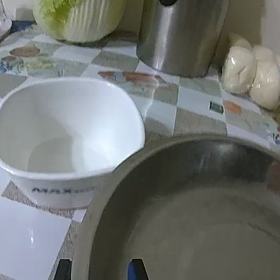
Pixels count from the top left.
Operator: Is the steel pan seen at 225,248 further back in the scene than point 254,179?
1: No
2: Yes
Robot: 1
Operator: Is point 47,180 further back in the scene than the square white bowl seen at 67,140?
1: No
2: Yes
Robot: 1
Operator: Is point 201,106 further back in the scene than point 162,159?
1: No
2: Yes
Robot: 2
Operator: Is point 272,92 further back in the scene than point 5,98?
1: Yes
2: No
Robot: 1
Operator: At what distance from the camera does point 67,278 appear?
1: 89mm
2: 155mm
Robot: 1
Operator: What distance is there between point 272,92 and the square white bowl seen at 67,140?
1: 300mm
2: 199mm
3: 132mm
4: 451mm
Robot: 1
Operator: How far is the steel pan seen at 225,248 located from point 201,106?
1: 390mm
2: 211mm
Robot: 2
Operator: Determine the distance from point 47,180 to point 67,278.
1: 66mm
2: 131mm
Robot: 1
